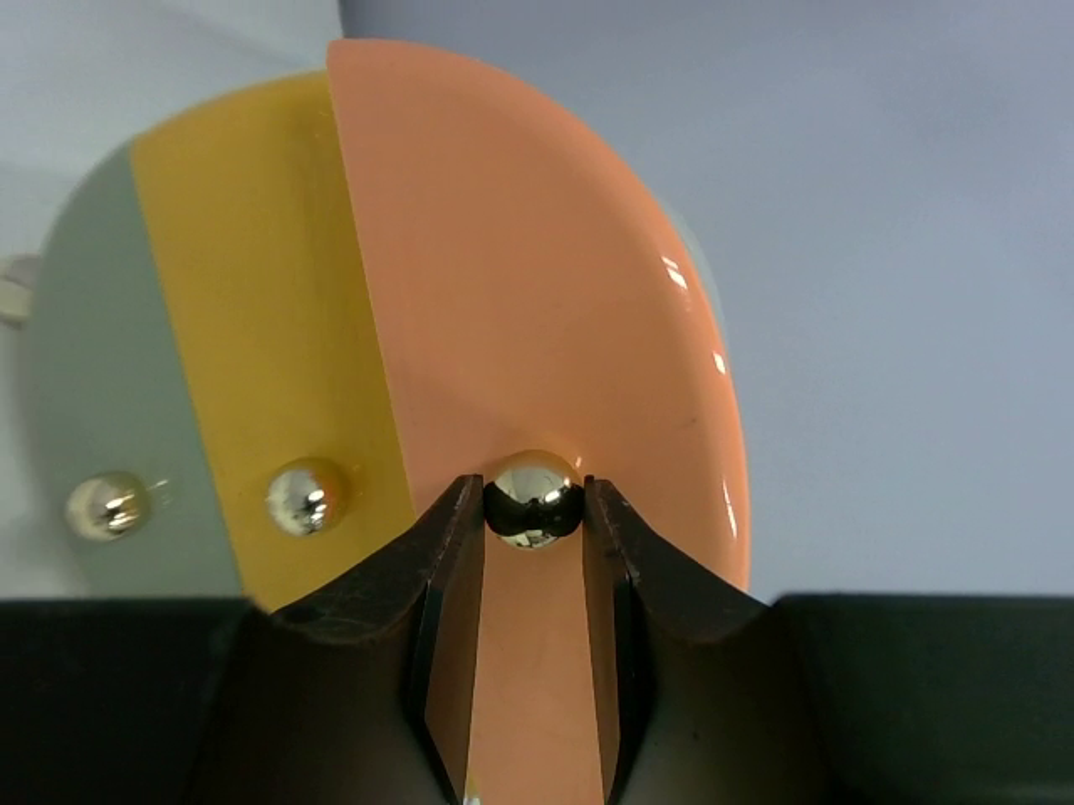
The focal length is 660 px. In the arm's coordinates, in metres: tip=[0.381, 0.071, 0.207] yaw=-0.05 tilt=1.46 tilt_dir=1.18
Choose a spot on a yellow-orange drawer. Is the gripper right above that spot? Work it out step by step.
Yellow-orange drawer: pixel (254, 302)
Where the gripper would land: (531, 492)
Gap right in the picture ≈ -0.009 m
Gap up in the picture ≈ 0.059 m
Picture right, in the arm's axes = (cos(yaw), sin(yaw)) = (cos(-0.05), sin(-0.05)) = (0.999, -0.050)
Picture up, in the arm's axes = (-sin(yaw), cos(yaw)) = (0.050, 0.999)
Move = gap right · picture right + gap up · picture up = -0.009 · (0.999, -0.050) + 0.059 · (0.050, 0.999) = (-0.006, 0.059) m
Target = tip + move = (0.381, 0.071) + (-0.006, 0.059) = (0.375, 0.130) m
Distance to move = √((-0.006)² + 0.059²) = 0.059 m
Lined up (within 0.02 m)? 0.059 ≥ 0.02, so no
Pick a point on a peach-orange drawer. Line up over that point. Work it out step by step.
Peach-orange drawer: pixel (537, 270)
Where the gripper would land: (531, 492)
Gap right in the picture ≈ -0.012 m
Gap up in the picture ≈ 0.049 m
Picture right, in the arm's axes = (cos(yaw), sin(yaw)) = (cos(-0.05), sin(-0.05)) = (0.999, -0.050)
Picture up, in the arm's axes = (-sin(yaw), cos(yaw)) = (0.050, 0.999)
Move = gap right · picture right + gap up · picture up = -0.012 · (0.999, -0.050) + 0.049 · (0.050, 0.999) = (-0.010, 0.050) m
Target = tip + move = (0.381, 0.071) + (-0.010, 0.050) = (0.371, 0.121) m
Distance to move = √((-0.010)² + 0.050²) = 0.051 m
Lined up before the move (within 0.02 m)? 0.051 ≥ 0.02, so no
